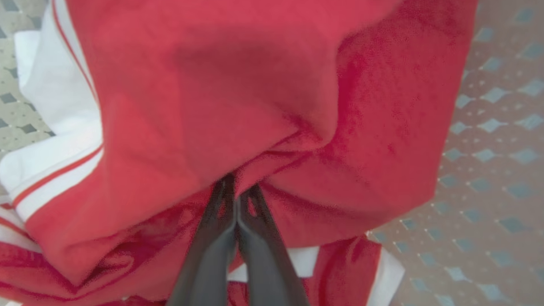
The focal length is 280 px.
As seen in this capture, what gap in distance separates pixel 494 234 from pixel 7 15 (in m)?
0.21

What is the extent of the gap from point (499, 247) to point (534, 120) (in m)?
0.04

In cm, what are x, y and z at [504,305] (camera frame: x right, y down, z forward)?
(7.6, 5.0, 9.3)

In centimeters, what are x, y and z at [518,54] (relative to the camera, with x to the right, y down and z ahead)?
(8.4, -3.4, 10.1)

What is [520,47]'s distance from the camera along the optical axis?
3.94 inches

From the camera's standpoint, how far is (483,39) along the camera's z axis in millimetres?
111

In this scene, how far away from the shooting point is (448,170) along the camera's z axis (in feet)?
0.41

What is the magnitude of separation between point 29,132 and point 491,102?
208 mm

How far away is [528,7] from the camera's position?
9.4cm

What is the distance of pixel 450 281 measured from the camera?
0.11 metres

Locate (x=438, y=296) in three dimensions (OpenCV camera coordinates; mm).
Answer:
(68, 59, 117)

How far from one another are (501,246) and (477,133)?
0.04 m

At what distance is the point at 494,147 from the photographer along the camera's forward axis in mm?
110

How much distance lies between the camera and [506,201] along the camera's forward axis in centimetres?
10.2

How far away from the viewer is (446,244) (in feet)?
0.40

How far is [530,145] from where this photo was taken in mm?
98

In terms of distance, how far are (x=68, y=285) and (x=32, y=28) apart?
115 millimetres
